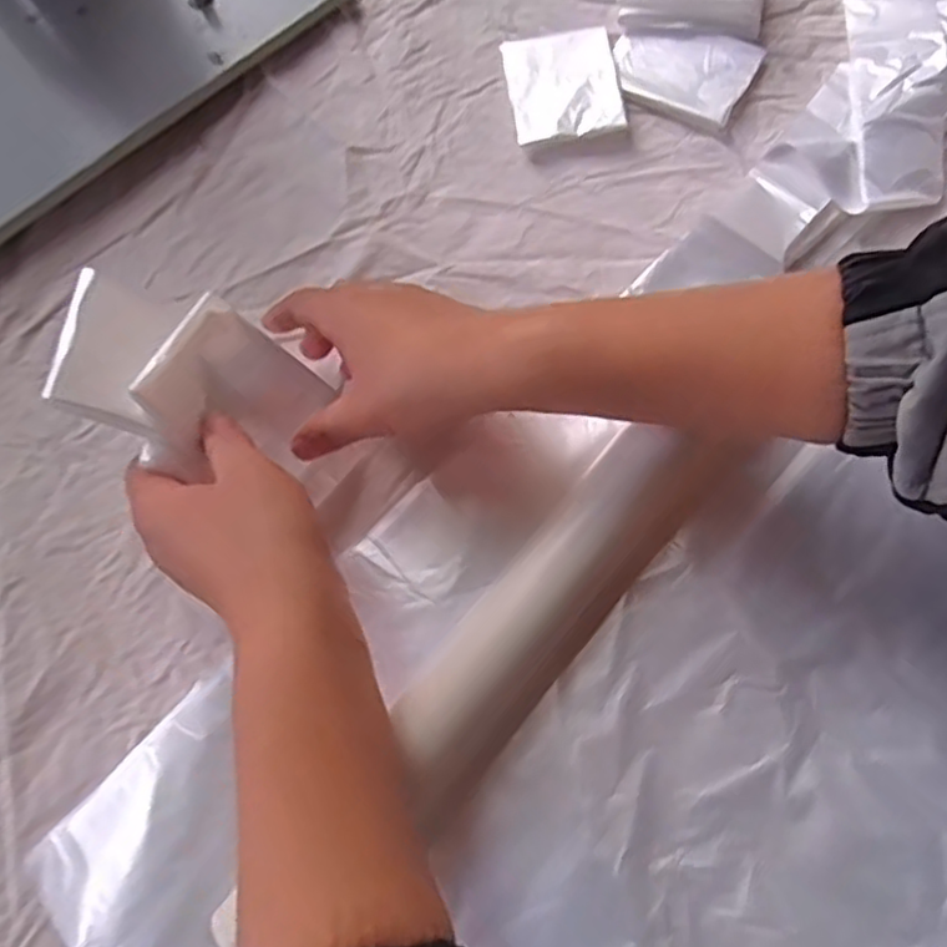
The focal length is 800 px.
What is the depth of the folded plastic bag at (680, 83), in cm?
48.3
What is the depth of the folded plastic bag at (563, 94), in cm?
47.9
